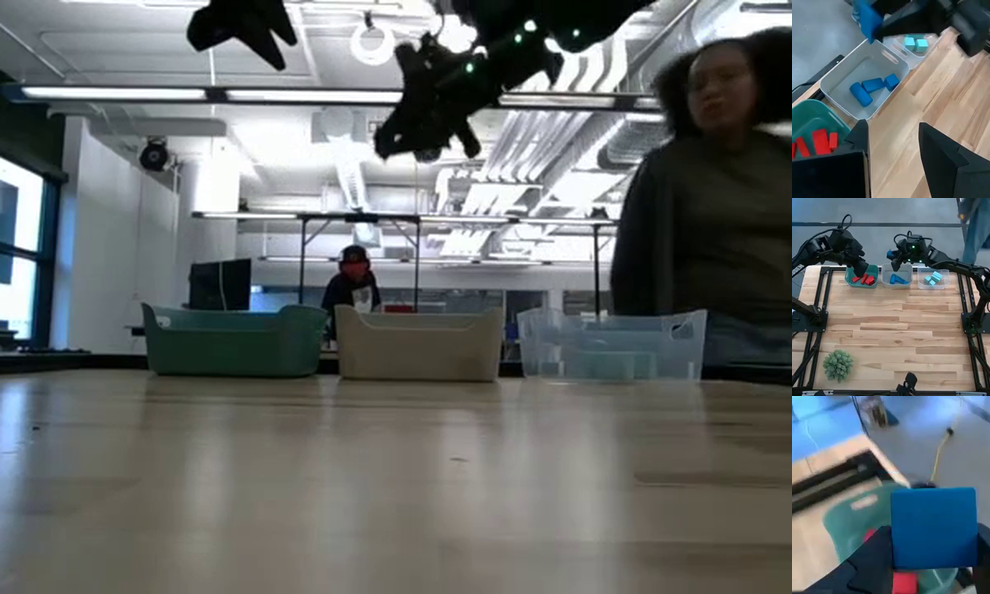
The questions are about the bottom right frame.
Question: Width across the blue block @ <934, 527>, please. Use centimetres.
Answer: 3 cm.

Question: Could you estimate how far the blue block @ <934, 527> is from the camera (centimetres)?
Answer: 9 cm.

